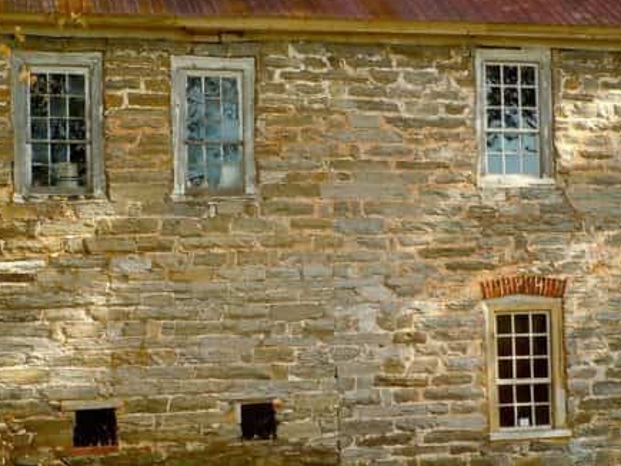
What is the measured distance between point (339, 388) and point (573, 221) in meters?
3.54

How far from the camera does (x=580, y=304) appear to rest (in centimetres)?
1417

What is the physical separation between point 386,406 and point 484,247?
222cm

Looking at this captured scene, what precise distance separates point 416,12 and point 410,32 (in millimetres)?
266

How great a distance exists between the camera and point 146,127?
1299 cm

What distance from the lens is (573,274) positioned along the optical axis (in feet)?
46.5

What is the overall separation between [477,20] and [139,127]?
419cm

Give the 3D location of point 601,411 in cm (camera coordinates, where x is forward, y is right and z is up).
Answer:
(1424, 351, -215)

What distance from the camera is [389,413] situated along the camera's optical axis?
1352cm

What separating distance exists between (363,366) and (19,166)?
4.44m

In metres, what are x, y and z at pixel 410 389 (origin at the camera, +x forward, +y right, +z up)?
(13.60, 1.15, -1.81)

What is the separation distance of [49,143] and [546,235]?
5928 millimetres

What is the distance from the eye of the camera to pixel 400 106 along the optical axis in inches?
542

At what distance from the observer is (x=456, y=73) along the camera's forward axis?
1397 centimetres

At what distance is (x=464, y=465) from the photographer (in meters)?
13.8

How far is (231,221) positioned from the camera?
1318cm

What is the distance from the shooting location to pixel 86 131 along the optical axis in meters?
12.9

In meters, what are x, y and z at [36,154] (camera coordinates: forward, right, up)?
(12.81, -3.00, 0.86)
